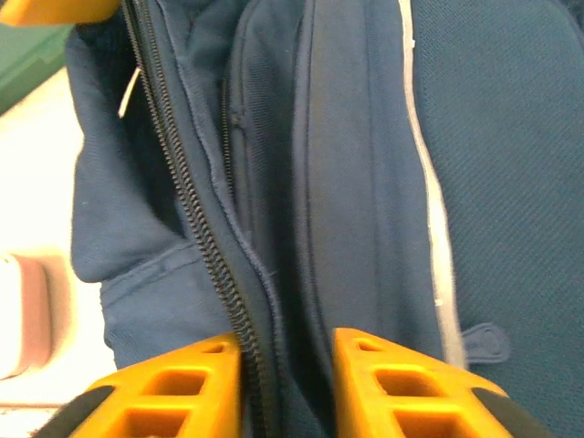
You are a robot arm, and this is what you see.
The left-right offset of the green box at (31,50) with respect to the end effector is 175 mm left.
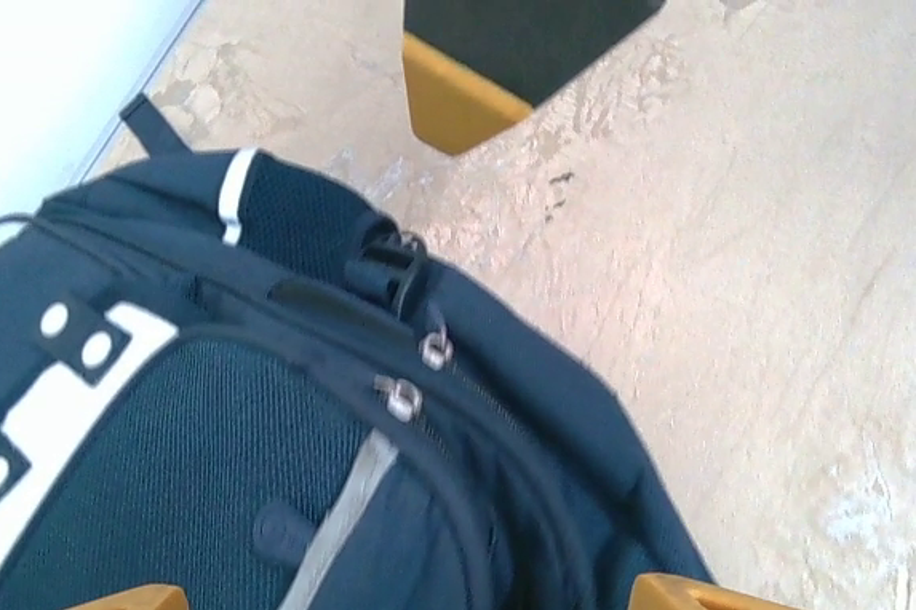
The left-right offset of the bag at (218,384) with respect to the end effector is 57 mm left.
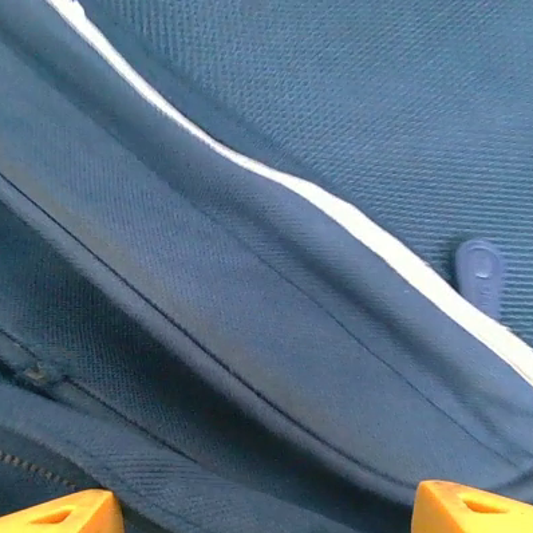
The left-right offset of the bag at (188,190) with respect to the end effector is 18 mm left.
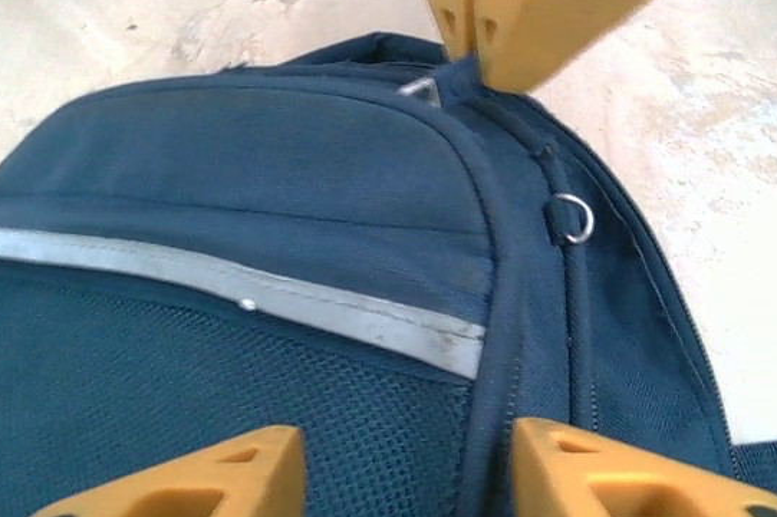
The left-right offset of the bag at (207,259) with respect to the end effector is 49 mm left.
